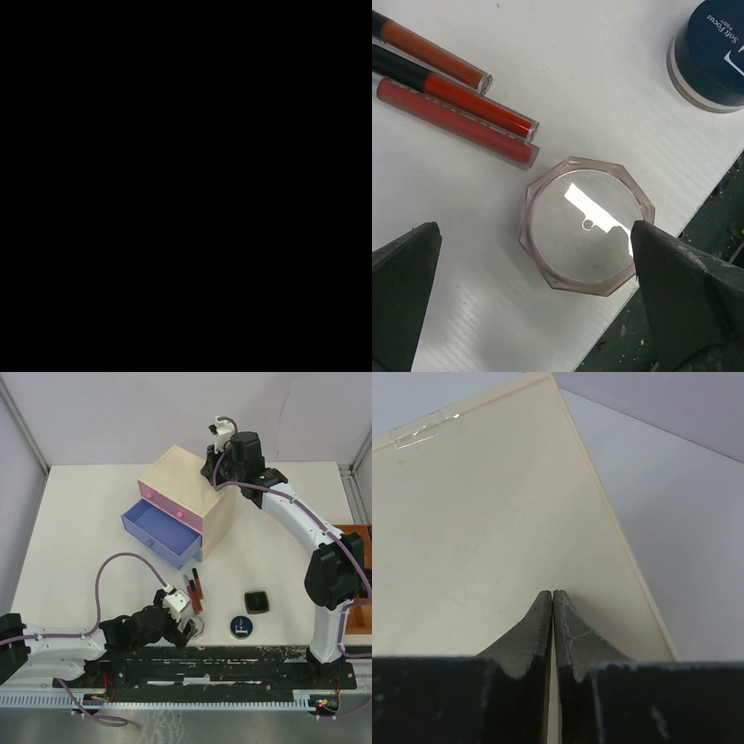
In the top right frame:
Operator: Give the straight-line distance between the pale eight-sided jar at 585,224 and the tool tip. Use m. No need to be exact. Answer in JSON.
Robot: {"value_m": 0.03}
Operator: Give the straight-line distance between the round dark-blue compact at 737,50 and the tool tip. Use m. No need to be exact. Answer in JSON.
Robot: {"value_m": 0.15}
